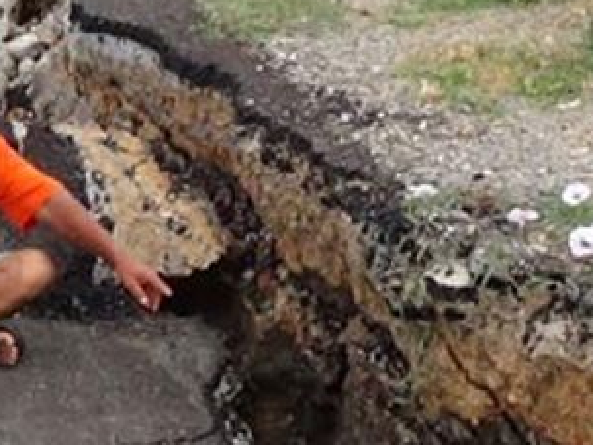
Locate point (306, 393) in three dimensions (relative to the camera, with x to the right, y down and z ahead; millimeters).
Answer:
(27, 463, 4857)

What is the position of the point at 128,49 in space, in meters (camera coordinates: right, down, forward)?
(-0.57, -0.59, 6.10)

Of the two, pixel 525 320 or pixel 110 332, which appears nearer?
pixel 525 320

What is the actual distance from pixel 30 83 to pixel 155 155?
1278mm

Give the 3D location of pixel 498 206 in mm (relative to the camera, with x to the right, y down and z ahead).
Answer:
(485, -38, 4283)

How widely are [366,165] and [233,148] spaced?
0.70 meters

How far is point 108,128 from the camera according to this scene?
614 cm

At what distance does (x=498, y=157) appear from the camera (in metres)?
4.61

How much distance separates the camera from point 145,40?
19.7 feet

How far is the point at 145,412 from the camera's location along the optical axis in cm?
448

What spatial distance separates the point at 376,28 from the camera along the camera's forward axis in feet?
19.4

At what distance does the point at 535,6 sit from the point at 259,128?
1.36 meters

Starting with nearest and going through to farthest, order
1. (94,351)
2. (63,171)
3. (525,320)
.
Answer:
(525,320), (94,351), (63,171)

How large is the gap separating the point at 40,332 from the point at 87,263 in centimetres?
45

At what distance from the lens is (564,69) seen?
17.4ft

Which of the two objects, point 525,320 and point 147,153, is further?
point 147,153

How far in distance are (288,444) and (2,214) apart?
1276mm

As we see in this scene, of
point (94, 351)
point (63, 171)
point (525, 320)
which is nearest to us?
point (525, 320)

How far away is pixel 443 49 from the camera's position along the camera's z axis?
5563 millimetres

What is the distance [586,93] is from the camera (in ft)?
16.7

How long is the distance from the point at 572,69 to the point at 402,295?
1336 millimetres

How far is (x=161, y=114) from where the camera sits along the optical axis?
19.1 ft

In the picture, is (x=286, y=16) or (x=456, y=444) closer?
(x=456, y=444)
